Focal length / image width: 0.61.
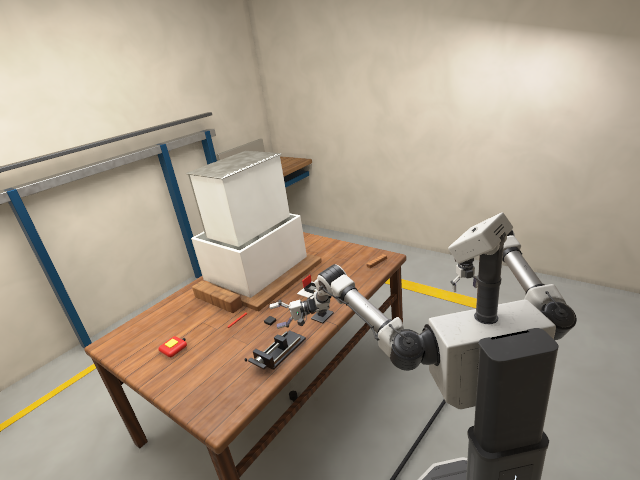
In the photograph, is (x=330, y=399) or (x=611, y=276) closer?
(x=330, y=399)

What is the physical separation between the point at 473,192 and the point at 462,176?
0.17 metres

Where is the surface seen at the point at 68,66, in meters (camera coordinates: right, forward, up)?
(-1.891, 2.978, 1.304)

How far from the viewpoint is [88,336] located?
10.855ft

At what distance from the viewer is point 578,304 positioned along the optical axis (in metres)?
3.09

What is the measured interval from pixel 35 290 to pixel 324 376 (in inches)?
96.80

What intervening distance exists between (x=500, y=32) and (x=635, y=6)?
78.6 cm

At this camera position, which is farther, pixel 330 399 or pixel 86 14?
pixel 86 14

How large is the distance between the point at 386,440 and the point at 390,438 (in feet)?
0.09

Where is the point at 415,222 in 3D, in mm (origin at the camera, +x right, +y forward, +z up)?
(983, 4075, 180)

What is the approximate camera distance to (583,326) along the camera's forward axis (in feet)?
9.43

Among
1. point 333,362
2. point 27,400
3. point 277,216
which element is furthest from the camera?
point 27,400

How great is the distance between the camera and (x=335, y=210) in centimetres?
466.5

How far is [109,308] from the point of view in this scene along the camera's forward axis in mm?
3574

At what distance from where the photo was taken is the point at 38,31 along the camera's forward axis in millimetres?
2794

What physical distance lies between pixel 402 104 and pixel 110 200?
271.6 cm

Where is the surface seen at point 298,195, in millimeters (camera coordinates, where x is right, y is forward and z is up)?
(-267, 4928, 554)

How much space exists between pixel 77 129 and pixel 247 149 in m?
1.71

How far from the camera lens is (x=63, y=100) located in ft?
9.82

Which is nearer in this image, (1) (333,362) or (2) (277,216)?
(1) (333,362)

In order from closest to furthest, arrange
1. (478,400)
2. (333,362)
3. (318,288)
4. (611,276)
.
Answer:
(478,400)
(318,288)
(333,362)
(611,276)

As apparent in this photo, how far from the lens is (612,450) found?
2.06 m

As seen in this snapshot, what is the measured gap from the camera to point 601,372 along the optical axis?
2499 mm
